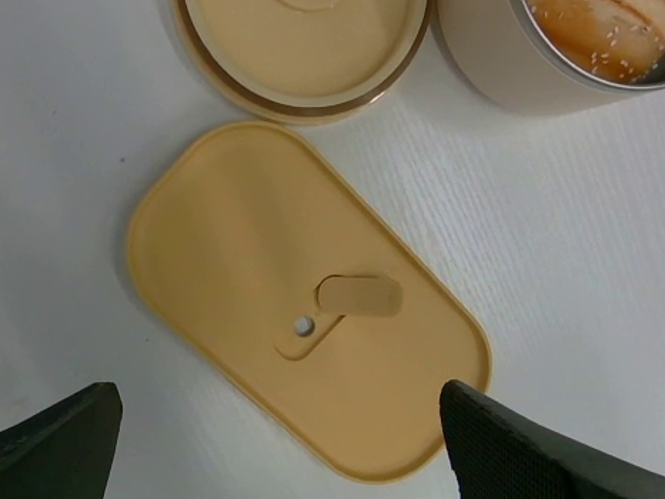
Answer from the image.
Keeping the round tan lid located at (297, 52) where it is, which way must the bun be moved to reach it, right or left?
left

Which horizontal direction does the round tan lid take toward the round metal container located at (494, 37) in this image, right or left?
right

